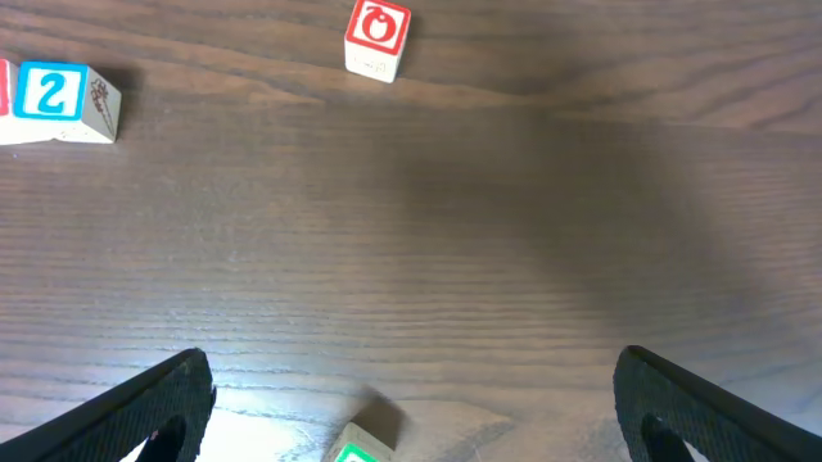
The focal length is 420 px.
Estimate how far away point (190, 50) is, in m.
0.238
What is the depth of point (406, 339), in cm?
22.9
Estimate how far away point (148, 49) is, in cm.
23.5
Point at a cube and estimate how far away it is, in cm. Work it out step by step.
Position in the image: (375, 25)
Edges: (347, 30), (403, 47)
Apparent size = √((403 - 347)² + (47 - 30)²) = 59 px
Real size ≈ 3.1 cm
Distance = focal length × real size / apparent size = 420 × 3.1 / 59 = 22.1 cm
